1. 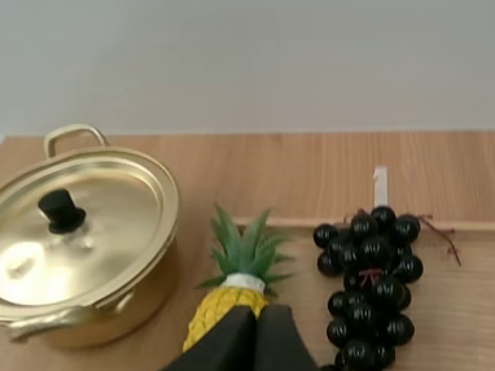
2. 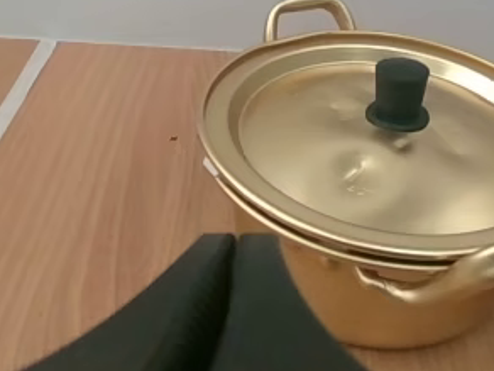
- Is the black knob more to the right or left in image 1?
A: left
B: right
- A
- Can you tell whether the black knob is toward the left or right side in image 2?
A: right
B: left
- A
